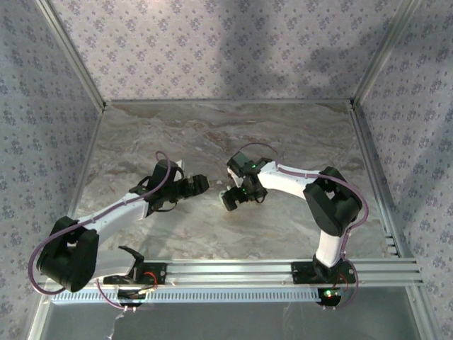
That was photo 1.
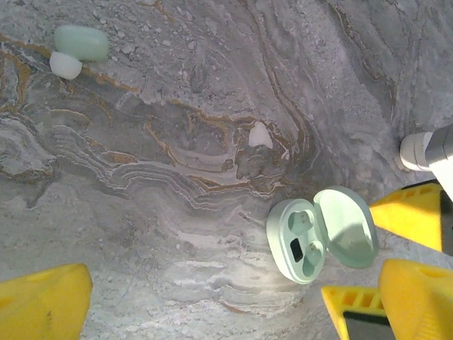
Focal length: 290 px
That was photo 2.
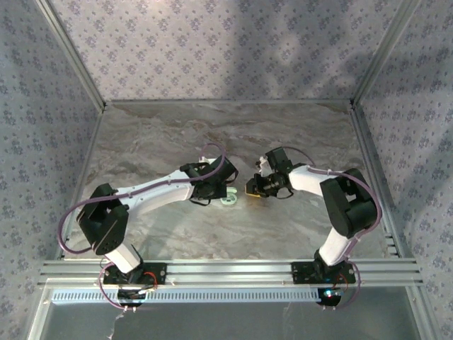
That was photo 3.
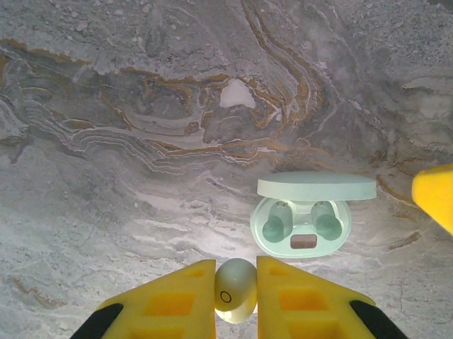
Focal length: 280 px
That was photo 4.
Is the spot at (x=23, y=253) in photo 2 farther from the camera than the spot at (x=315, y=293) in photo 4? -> yes
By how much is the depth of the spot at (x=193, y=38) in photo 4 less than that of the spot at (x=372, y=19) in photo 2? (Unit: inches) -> 5
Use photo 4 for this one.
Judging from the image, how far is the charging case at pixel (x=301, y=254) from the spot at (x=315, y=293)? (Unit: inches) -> 4
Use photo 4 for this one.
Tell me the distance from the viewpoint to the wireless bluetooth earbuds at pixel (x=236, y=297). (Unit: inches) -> 3
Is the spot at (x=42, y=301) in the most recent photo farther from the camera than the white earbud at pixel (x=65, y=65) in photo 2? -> yes
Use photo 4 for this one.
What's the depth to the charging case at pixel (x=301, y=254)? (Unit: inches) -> 6
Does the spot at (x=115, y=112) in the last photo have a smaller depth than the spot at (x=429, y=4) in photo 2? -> yes
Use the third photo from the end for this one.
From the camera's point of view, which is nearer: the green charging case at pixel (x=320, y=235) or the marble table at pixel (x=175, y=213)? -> marble table
